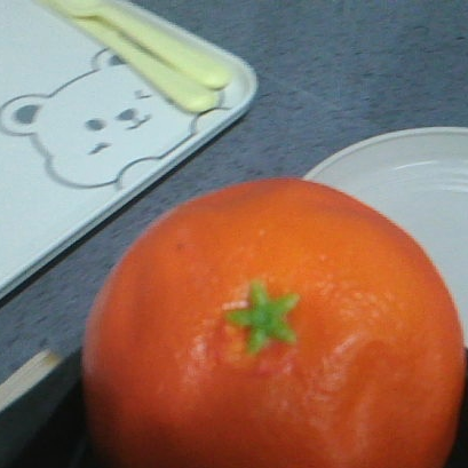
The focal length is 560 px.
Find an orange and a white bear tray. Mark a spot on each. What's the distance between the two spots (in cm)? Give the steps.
Orange: pixel (275, 357), depth ≈ 8.0 cm
White bear tray: pixel (33, 134), depth ≈ 30.3 cm
Gap across the image ≈ 14.9 cm
Depth gap = 30.3 - 8.0 = 22.3 cm
Straight-line distance = √(gap across the image² + depth gap²) = √(14.9² + 22.3²) = 26.8 cm
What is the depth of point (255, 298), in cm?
8.4
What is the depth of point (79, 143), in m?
0.30
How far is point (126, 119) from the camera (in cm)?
31.5
